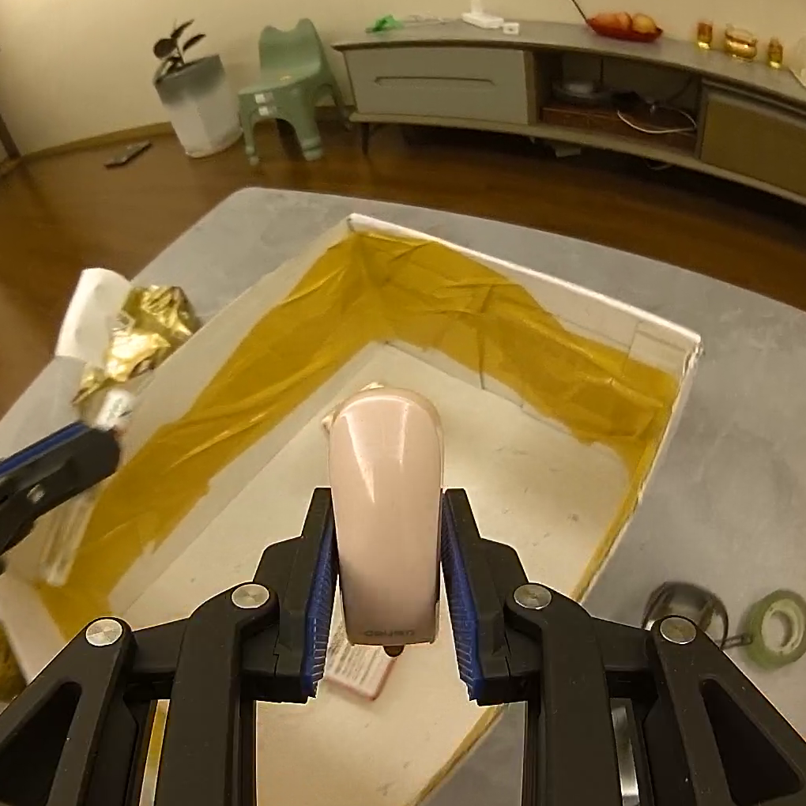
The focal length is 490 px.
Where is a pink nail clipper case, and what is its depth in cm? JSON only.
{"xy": [385, 515], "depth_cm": 9.4}
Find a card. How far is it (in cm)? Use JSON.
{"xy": [361, 672], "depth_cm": 21.9}
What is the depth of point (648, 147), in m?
1.094
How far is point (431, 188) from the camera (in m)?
1.446
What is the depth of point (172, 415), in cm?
25.8
